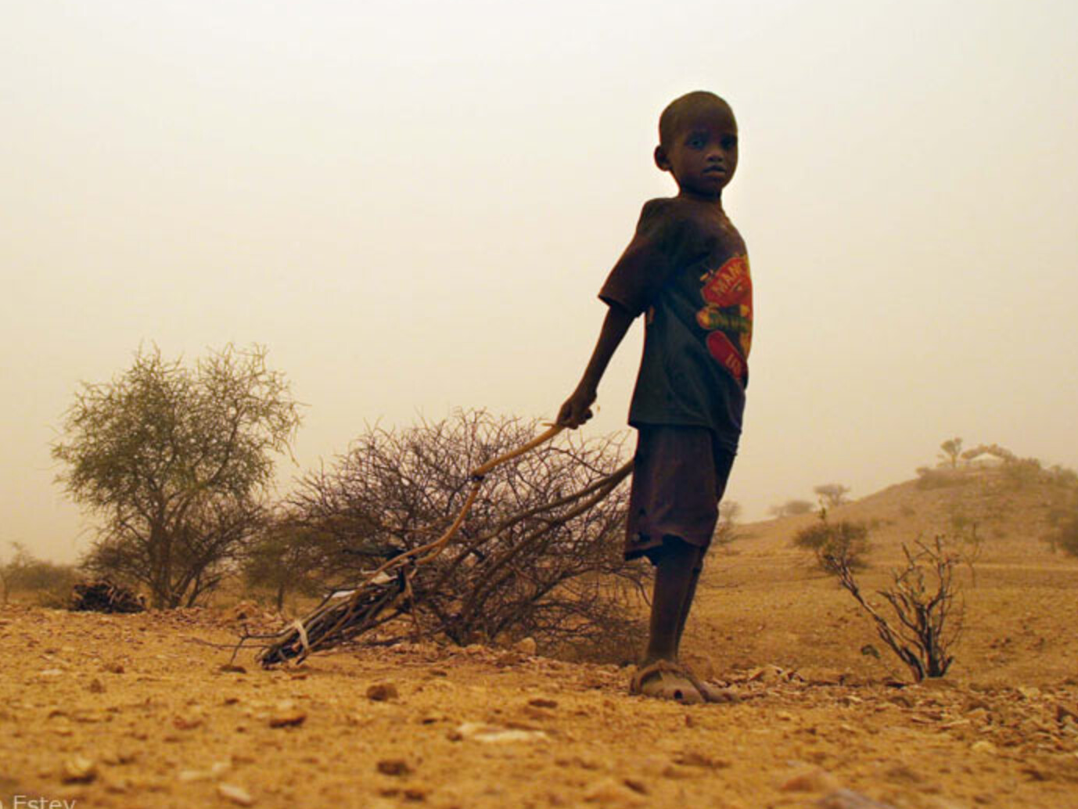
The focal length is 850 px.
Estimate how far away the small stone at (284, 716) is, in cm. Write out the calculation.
Opposite edges: (267, 717), (307, 716)
Actual size ≈ 10.5 cm
Size in the image = √((307 - 267)² + (717 - 716)²) = 40 px
Distance from the camera = focal length · actual size / size in the image = 850 · 10.5 / 40 = 223.1 cm
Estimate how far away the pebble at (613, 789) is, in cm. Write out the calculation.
Opposite edges: (583, 796), (643, 793)
Actual size ≈ 12.3 cm
Size in the image = √((643 - 583)² + (796 - 793)²) = 60 px
Distance from the camera = focal length · actual size / size in the image = 850 · 12.3 / 60 = 174.2 cm
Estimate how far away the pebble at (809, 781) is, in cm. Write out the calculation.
Opposite edges: (780, 784), (837, 784)
Actual size ≈ 13.0 cm
Size in the image = 837 - 780 = 57 px
Distance from the camera = focal length · actual size / size in the image = 850 · 13.0 / 57 = 193.9 cm
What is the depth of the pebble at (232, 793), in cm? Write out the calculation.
Opposite edges: (216, 788), (253, 801)
Actual size ≈ 7.6 cm
Size in the image = √((253 - 216)² + (801 - 788)²) = 39 px
Distance from the camera = focal length · actual size / size in the image = 850 · 7.6 / 39 = 165.6 cm
